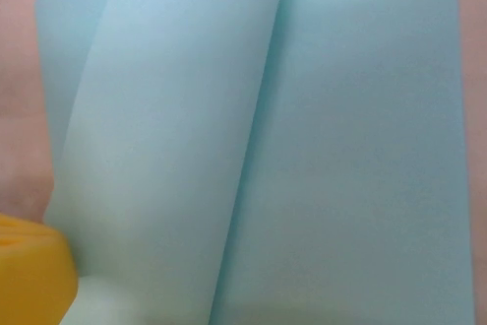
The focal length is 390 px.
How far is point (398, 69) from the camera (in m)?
0.066
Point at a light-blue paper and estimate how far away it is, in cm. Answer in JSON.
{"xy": [334, 258], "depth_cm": 7.0}
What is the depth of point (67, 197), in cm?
9.8
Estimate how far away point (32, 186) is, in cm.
10.2
